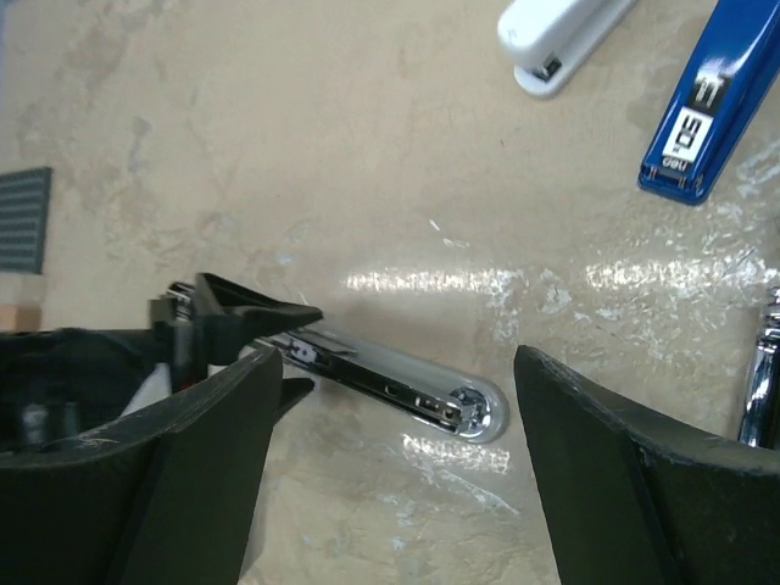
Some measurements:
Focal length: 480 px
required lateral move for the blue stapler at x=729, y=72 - right
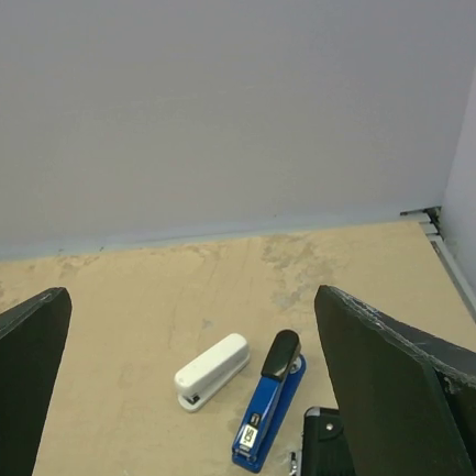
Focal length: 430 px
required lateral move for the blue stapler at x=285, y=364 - right
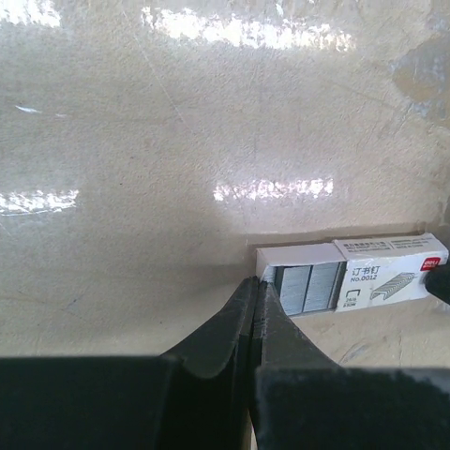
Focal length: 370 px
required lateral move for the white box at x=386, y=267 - right
